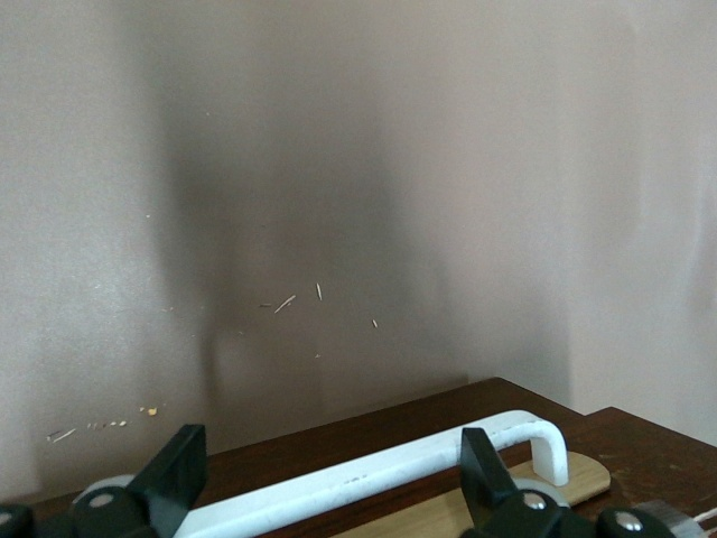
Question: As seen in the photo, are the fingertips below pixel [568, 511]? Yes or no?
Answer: no

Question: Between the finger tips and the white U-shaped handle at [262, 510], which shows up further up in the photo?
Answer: the finger tips

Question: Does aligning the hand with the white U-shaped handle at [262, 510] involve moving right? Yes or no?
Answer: no

